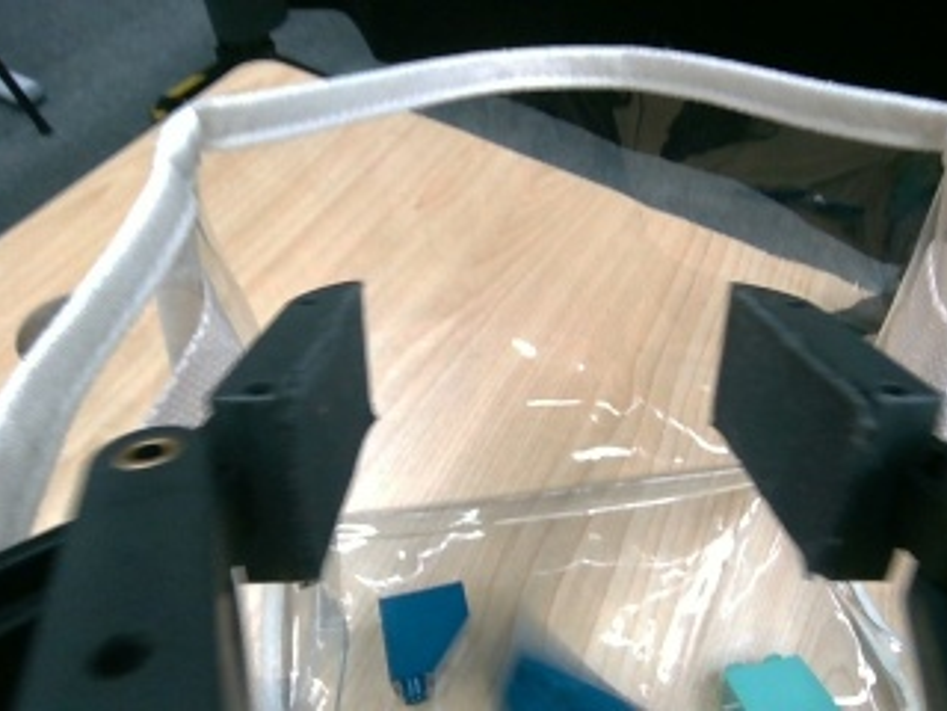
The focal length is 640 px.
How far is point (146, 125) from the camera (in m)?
1.463
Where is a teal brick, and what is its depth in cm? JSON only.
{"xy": [779, 682], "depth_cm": 23.6}
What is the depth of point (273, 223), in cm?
38.4
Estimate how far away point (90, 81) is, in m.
1.551
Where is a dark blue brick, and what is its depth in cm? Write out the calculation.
Location: (424, 629)
Endpoints: (387, 648), (455, 640)
Span in the image = sqrt((455 - 387)**2 + (648 - 640)**2) = 68 px
True span ~ 2.4 cm
Depth = focal length * true span / span in the image = 640 * 2.4 / 68 = 22.6 cm
